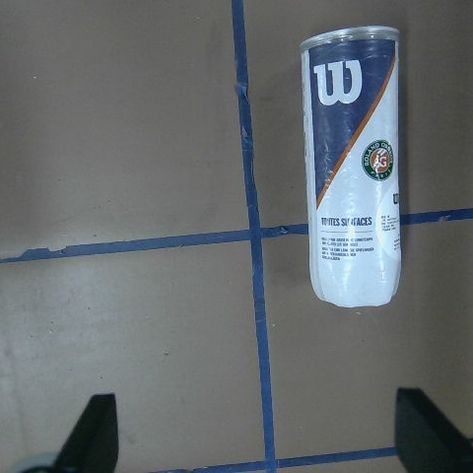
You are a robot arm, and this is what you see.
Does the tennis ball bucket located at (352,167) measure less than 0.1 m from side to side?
yes
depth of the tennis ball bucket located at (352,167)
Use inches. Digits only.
13.7
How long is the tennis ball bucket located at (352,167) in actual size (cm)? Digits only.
21.2
